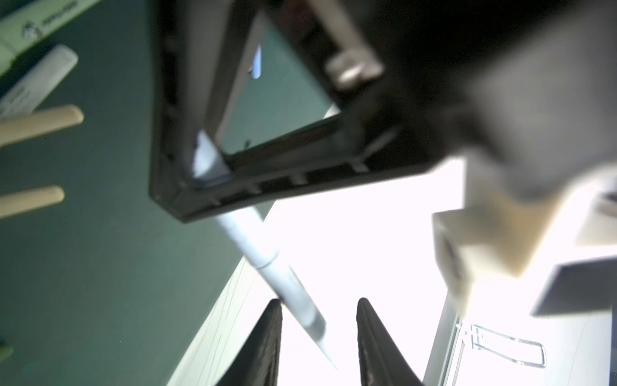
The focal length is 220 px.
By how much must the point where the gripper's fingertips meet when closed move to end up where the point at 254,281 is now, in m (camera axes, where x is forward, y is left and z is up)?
(0.490, 0.175, -0.189)

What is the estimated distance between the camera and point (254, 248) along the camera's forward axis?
0.251 ft

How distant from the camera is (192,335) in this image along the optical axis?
50.9cm

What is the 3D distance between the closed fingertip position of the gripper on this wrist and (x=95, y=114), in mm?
210

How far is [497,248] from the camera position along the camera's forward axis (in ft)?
0.220

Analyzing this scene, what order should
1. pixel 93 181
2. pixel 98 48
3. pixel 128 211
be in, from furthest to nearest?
pixel 128 211, pixel 93 181, pixel 98 48

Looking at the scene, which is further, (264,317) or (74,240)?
(74,240)

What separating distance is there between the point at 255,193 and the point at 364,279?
1.962 ft

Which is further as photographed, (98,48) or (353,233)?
(353,233)

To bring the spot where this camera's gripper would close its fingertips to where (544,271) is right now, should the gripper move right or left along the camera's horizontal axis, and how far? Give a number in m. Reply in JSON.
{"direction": "right", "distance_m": 0.061}

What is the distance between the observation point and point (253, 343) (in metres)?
0.069

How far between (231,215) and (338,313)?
58.6 cm

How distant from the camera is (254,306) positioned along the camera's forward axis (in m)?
0.567

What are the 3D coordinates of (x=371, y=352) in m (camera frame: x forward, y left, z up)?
(0.064, -0.015, -0.046)

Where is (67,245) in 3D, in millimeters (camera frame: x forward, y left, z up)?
(185, 215, -47)

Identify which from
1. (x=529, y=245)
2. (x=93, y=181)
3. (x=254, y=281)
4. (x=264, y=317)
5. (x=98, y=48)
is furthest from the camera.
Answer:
(x=254, y=281)

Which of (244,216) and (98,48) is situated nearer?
(244,216)

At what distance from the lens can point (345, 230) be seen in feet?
2.071

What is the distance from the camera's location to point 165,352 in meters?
0.425

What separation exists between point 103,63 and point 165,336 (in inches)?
17.27

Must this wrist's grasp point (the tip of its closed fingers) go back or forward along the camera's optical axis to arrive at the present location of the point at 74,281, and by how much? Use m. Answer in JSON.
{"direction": "forward", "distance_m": 0.110}

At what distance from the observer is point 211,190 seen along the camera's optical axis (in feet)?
0.214

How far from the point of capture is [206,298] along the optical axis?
49.5 centimetres

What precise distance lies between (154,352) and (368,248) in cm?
50.5

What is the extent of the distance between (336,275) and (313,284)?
67 mm

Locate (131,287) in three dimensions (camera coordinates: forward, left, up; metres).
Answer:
(0.272, 0.236, -0.119)

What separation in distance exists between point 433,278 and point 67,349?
0.694 metres
